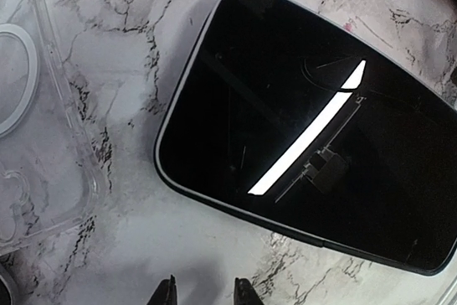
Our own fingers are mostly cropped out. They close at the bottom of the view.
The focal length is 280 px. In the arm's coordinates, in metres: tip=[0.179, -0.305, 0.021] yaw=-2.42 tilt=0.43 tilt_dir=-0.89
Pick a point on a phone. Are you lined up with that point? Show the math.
Phone: pixel (296, 131)
Spot straight below the gripper: (205, 276)
Error right in the image ~ 0.033 m
Error up in the image ~ 0.057 m
Image right, in the arm's axes = (cos(yaw), sin(yaw)) = (cos(-2.42), sin(-2.42)) = (-0.751, -0.661)
Image up, in the arm's axes = (-sin(yaw), cos(yaw)) = (0.661, -0.751)
Move = error right * image right + error up * image up = 0.033 * (-0.751, -0.661) + 0.057 * (0.661, -0.751) = (0.013, -0.065) m
Goal = tip + move = (0.179, -0.305) + (0.013, -0.065) = (0.192, -0.370) m
Length of the move = sqrt(0.013**2 + (-0.065)**2) = 0.066 m
Lined up (within 0.02 m)? 0.066 >= 0.02, so no
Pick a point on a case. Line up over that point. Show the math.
Case: pixel (22, 168)
Spot straight below the gripper: (205, 276)
Error right in the image ~ -0.079 m
Error up in the image ~ 0.045 m
Image right, in the arm's axes = (cos(yaw), sin(yaw)) = (cos(-2.42), sin(-2.42)) = (-0.751, -0.661)
Image up, in the arm's axes = (-sin(yaw), cos(yaw)) = (0.661, -0.751)
Move = error right * image right + error up * image up = -0.079 * (-0.751, -0.661) + 0.045 * (0.661, -0.751) = (0.089, 0.018) m
Goal = tip + move = (0.179, -0.305) + (0.089, 0.018) = (0.268, -0.287) m
Length of the move = sqrt(0.089**2 + 0.018**2) = 0.091 m
Lined up already (within 0.02 m)? 0.091 >= 0.02, so no
